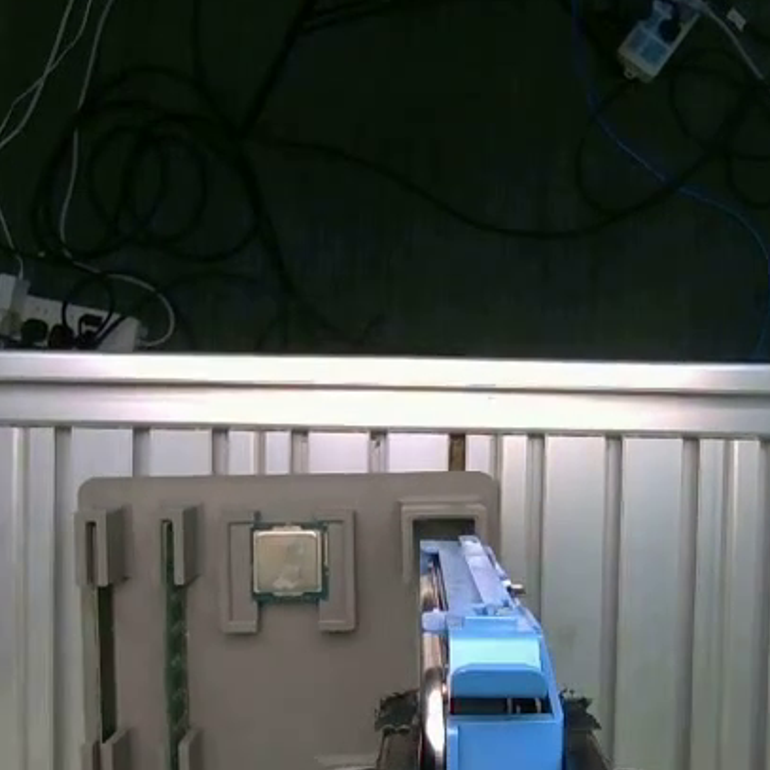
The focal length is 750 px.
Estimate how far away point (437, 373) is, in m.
0.38
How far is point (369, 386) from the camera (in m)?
0.38
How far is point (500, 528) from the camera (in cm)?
37.4
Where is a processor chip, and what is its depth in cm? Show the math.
Pixel: (290, 553)
Edges: (254, 562), (324, 562)
Apparent size = 324 − 254 = 70 px
Actual size ≈ 3.4 cm
Distance = focal length × actual size ÷ apparent size = 750 × 3.4 ÷ 70 = 36.4 cm
